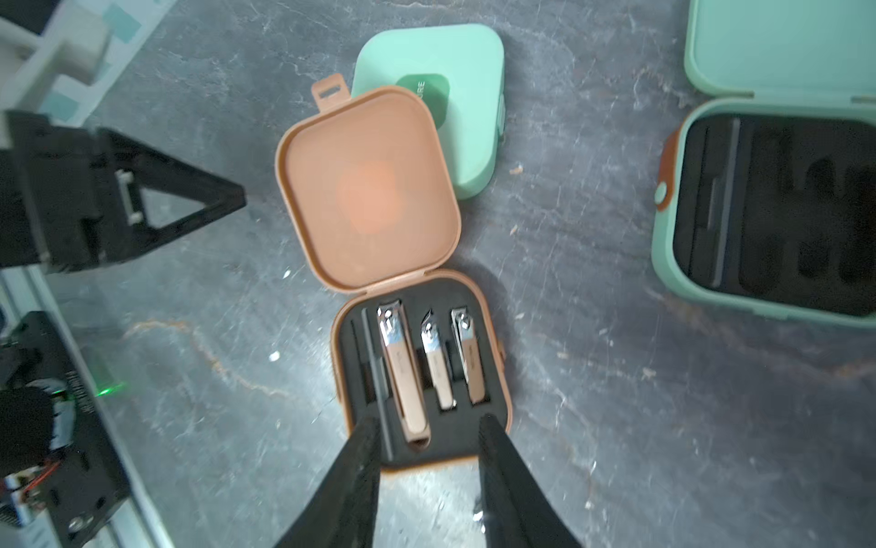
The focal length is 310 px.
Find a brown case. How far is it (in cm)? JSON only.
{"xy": [363, 177], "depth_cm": 19.6}
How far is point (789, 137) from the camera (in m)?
0.17
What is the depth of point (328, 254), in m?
0.21
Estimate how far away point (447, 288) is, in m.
0.20
